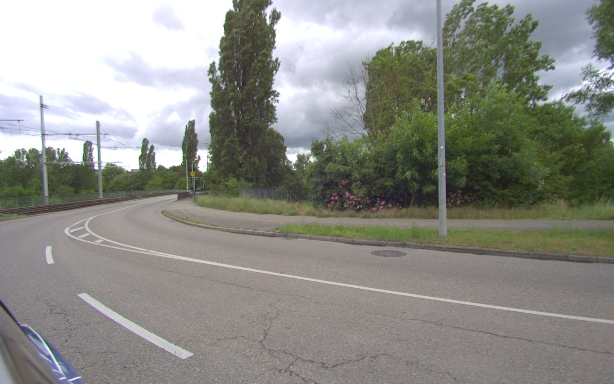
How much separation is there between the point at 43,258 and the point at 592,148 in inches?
1684

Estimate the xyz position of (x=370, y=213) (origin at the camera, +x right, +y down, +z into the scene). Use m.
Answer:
(3.29, 1.05, 15.29)

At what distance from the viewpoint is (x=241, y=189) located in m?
28.5

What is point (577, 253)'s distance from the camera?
22.9ft

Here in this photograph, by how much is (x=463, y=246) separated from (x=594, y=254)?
8.32 ft

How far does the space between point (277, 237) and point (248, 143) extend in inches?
907

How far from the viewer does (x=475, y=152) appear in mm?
15687

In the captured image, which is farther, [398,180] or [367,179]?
[367,179]

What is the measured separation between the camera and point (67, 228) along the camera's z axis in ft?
45.8

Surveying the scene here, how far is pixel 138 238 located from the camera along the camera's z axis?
1077cm

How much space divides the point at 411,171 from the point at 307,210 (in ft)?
18.4

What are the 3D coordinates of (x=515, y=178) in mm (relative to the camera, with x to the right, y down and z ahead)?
(9666, -541, 14472)

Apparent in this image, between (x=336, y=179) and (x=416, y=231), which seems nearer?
(x=416, y=231)

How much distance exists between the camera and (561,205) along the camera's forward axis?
15.9 meters

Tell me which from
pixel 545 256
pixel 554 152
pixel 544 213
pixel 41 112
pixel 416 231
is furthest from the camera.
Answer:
pixel 41 112

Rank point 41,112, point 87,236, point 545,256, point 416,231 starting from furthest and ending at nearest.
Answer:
point 41,112, point 87,236, point 416,231, point 545,256

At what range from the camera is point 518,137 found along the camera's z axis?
15.0 metres

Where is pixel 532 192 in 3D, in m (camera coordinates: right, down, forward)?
(10.89, 0.07, 15.09)

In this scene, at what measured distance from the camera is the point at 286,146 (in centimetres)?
4292

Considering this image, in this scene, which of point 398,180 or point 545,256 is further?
point 398,180

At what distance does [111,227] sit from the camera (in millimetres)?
14455

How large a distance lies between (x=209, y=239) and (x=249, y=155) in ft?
77.4

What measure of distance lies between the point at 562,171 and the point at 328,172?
1345 cm
